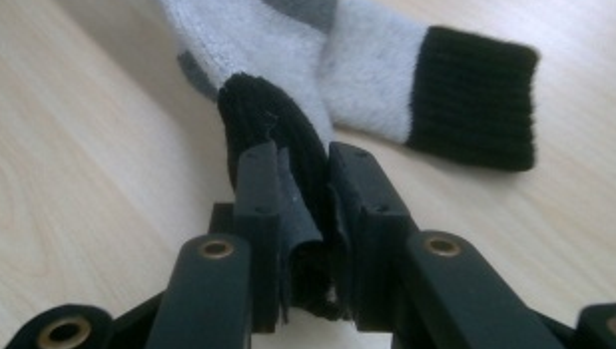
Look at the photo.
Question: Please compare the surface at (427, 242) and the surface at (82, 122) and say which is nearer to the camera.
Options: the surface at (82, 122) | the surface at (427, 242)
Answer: the surface at (427, 242)

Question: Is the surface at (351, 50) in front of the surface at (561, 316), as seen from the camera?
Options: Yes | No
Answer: No

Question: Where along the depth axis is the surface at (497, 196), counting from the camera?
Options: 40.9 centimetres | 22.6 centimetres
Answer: 22.6 centimetres

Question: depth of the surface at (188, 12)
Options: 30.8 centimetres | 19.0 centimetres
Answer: 19.0 centimetres

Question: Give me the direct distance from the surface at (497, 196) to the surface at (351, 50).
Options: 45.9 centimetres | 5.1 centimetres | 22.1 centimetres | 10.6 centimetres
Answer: 10.6 centimetres

